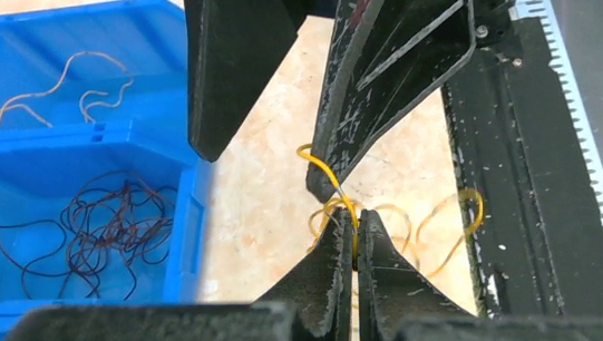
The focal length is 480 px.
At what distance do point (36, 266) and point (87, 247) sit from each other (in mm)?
58

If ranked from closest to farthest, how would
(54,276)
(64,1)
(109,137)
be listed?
(109,137) < (54,276) < (64,1)

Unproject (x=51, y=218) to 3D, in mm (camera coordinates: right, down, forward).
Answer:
(-267, 52, 551)

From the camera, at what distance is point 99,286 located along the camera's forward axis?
50.3cm

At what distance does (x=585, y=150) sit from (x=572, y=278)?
0.123 metres

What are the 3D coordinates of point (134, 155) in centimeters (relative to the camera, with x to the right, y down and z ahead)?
(-14.9, -1.4, 45.4)

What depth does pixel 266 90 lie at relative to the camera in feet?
1.811

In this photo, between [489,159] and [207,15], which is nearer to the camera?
[207,15]

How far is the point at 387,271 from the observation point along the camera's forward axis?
0.325ft

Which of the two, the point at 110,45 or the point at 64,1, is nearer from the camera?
the point at 110,45

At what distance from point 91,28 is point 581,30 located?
51.9cm

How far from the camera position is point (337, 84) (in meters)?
0.135

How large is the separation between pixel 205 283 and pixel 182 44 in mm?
258

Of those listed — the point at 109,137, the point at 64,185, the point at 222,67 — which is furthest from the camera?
the point at 64,185

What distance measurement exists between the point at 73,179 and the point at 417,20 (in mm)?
451

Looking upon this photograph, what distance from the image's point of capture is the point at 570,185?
41.8cm

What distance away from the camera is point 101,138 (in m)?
0.437

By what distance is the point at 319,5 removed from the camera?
0.647 ft

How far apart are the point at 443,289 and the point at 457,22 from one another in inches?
12.41

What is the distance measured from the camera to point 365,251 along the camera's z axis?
0.370 ft

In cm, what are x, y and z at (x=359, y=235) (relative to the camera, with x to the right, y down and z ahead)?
(1.5, 1.7, 12.6)

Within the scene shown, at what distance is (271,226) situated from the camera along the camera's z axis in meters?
0.486

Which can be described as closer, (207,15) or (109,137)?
(207,15)
